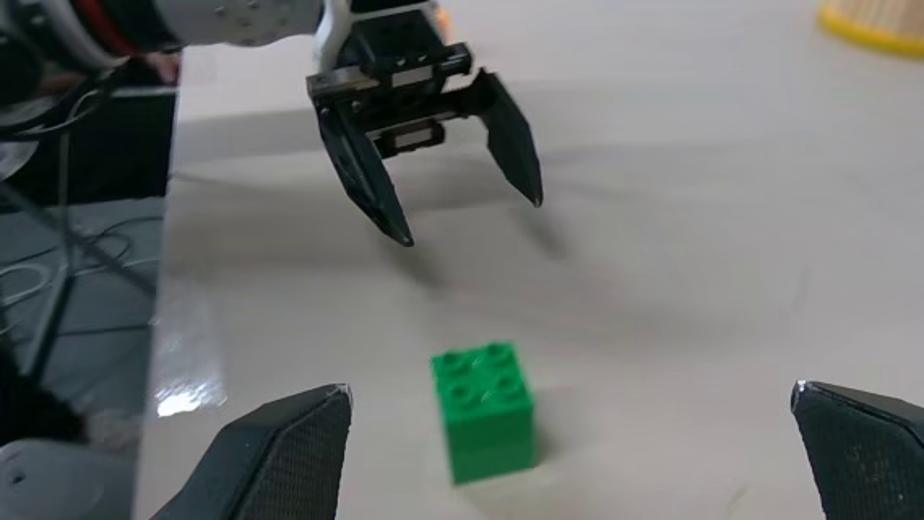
what depth is the green studded plastic cube at
(Unit: centimeters) No need to be exact. It's 21cm away.
Width of the green studded plastic cube greater than 6cm? (Y/N) N
How long is the green studded plastic cube at its longest point in centimeters? No need to be exact. It's about 4cm long.
